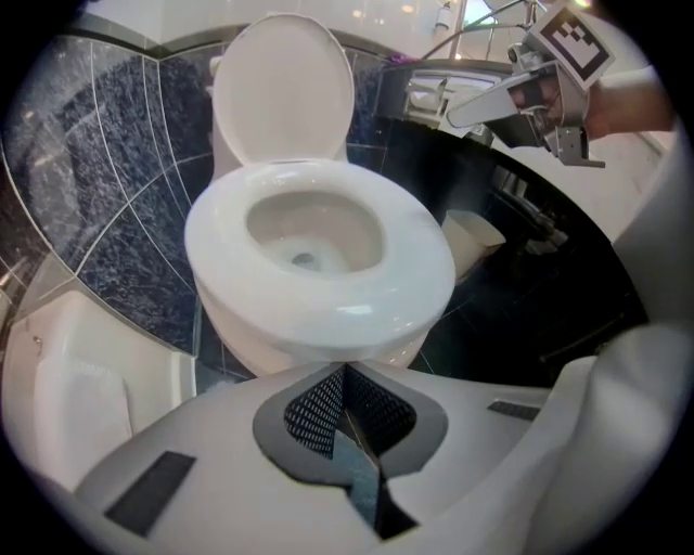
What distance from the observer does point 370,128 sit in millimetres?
576

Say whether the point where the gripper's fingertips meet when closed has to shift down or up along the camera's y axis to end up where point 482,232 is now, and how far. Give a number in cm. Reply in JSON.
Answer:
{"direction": "up", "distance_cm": 24.6}

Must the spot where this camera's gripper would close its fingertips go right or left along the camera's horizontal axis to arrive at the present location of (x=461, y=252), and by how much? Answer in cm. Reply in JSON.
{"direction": "right", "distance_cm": 41.0}

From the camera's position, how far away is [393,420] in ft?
0.207

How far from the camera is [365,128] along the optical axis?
0.573 metres

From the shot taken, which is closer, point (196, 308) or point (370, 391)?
point (370, 391)

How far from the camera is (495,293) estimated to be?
0.553 m

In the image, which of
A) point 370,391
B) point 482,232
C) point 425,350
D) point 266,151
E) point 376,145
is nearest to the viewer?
point 370,391

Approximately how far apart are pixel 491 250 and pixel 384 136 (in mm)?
681

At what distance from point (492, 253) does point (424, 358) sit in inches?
19.00

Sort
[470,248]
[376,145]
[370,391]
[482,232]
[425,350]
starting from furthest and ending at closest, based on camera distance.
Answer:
[376,145], [482,232], [425,350], [470,248], [370,391]

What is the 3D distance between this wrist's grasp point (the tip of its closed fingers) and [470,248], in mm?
576

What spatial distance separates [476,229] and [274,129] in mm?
836

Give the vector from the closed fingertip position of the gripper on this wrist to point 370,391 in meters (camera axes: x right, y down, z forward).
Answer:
(0.007, 0.012, -0.030)

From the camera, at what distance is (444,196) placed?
0.731m

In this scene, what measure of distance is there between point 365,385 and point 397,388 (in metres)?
0.021

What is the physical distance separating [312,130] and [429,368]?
81.0 centimetres

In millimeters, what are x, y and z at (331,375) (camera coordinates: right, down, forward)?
(-7, 59, 87)

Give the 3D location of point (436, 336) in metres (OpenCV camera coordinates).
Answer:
(0.361, 0.235, 0.563)

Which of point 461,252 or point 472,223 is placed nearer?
point 461,252

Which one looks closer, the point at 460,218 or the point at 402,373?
the point at 402,373

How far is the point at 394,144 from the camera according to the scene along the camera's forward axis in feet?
2.171

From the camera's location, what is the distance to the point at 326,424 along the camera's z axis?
0.275ft

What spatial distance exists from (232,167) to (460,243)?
2.403 ft

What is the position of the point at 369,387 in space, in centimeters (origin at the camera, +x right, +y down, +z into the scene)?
(1.5, 6.2, 8.1)

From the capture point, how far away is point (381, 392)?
7.2cm

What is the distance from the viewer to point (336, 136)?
0.367 metres
